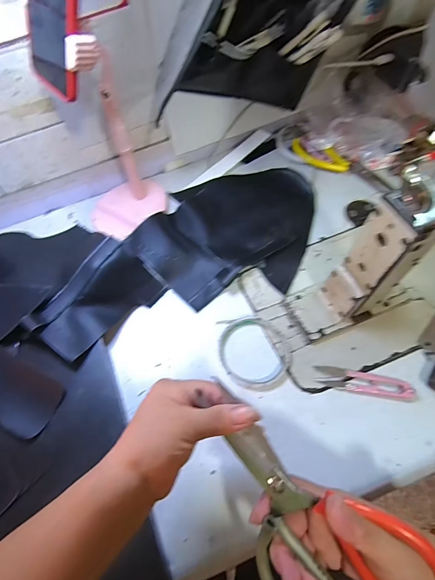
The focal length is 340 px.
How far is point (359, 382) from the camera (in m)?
0.376
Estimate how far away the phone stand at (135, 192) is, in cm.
42.4
